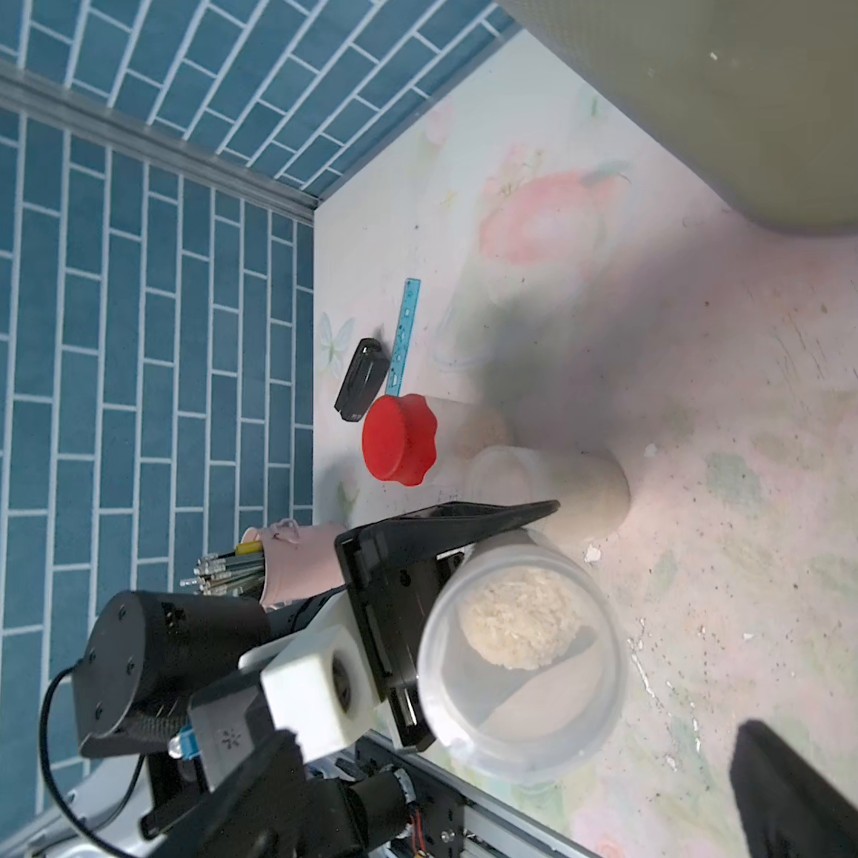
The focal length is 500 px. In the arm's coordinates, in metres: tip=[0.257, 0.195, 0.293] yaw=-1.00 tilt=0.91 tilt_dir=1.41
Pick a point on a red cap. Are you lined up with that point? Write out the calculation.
Red cap: at (398, 439)
Going straight down, the gripper lands at: (613, 696)
Gap right in the image ≈ -0.265 m
Gap up in the image ≈ 0.094 m
Image right, in the arm's axes = (cos(yaw), sin(yaw)) = (cos(-1.00), sin(-1.00)) = (0.540, -0.841)
Image up, in the arm's axes = (-sin(yaw), cos(yaw)) = (0.841, 0.540)
Move = gap right × image right + gap up × image up = -0.265 × (0.540, -0.841) + 0.094 × (0.841, 0.540) = (-0.064, 0.274) m
Goal = tip + move = (0.257, 0.195) + (-0.064, 0.274) = (0.193, 0.469) m
Distance to move = √((-0.064)² + 0.274²) = 0.281 m
Lined up (within 0.02 m)? 0.281 ≥ 0.02, so no
